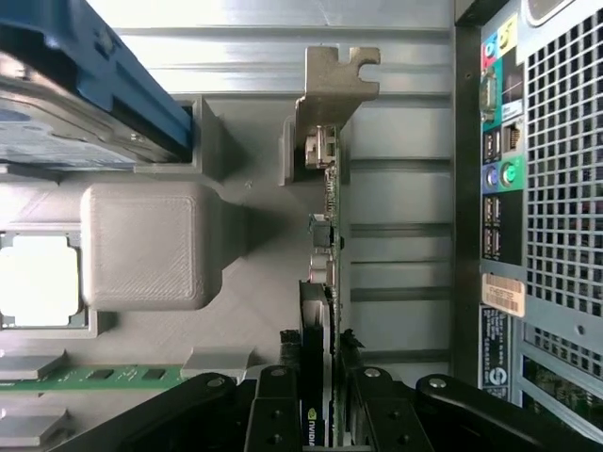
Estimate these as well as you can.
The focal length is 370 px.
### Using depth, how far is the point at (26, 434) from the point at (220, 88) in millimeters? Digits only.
220

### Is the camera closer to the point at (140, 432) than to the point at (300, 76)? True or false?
True.

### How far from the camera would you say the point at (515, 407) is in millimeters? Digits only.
87

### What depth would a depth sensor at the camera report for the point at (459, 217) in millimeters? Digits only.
211

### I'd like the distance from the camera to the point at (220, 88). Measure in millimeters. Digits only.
223

